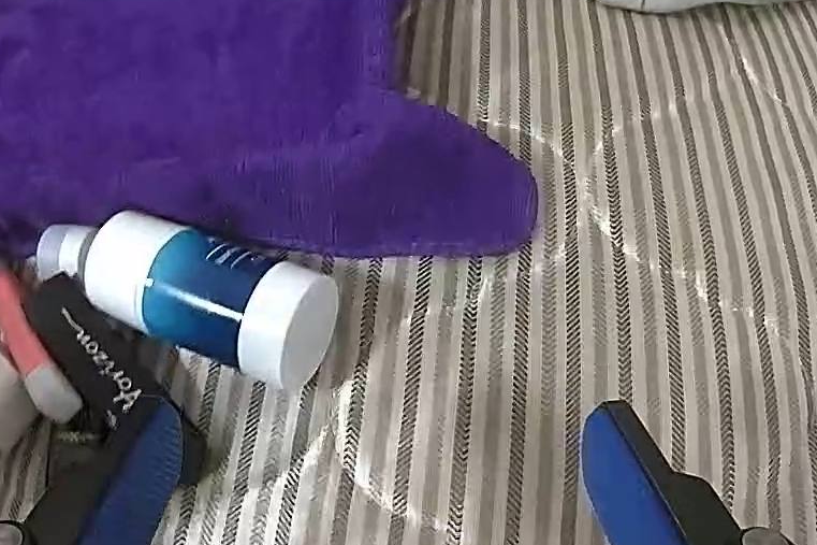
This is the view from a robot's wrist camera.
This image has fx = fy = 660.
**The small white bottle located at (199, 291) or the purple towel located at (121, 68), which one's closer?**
The small white bottle.

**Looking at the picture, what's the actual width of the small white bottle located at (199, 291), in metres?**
Around 0.034 m.

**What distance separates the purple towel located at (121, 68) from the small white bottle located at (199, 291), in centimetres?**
Around 15.1 cm.

